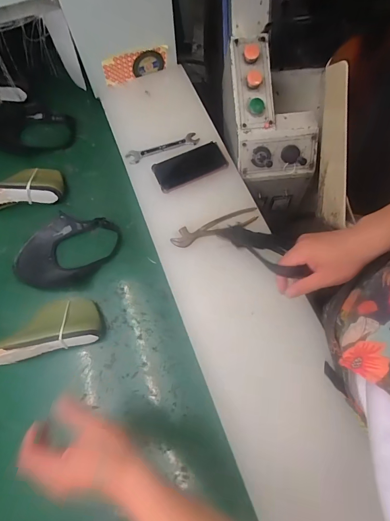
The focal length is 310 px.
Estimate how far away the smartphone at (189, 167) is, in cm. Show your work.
Edge pixels: (156, 179), (222, 151)
Physical size parallel to the image plane ≈ 16.2 cm
Size in the image = √((222 - 156)² + (179 - 151)²) = 72 px
Depth = focal length · physical size / size in the image = 310 · 16.2 / 72 = 69.8 cm
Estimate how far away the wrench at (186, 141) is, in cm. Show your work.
Edge pixels: (126, 159), (197, 137)
Physical size parallel to the image plane ≈ 17.8 cm
Size in the image = √((197 - 126)² + (159 - 137)²) = 74 px
Depth = focal length · physical size / size in the image = 310 · 17.8 / 74 = 74.6 cm
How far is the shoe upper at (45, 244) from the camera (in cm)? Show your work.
Edge pixels: (27, 285), (105, 218)
Physical size parallel to the image plane ≈ 23.0 cm
Size in the image = √((105 - 27)² + (285 - 218)²) = 103 px
Depth = focal length · physical size / size in the image = 310 · 23.0 / 103 = 69.2 cm
